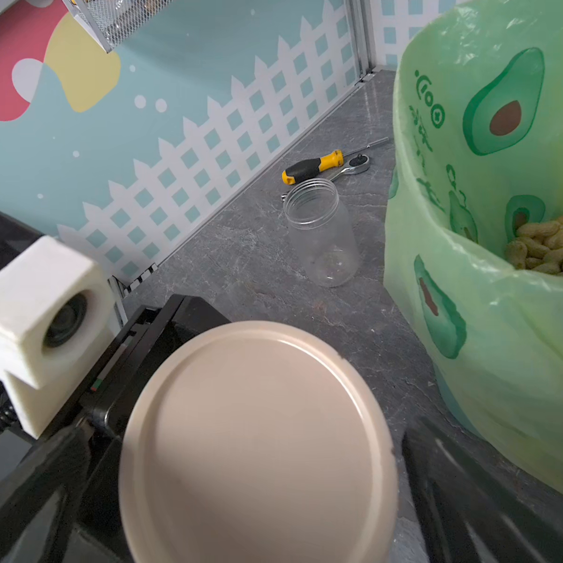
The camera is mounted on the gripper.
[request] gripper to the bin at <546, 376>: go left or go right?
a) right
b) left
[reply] a
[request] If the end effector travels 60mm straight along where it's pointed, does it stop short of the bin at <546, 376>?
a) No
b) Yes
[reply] a
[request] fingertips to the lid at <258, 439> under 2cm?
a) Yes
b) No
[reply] a
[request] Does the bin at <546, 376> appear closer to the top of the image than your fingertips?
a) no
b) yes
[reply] b
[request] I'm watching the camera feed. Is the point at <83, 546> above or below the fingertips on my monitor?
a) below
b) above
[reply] a
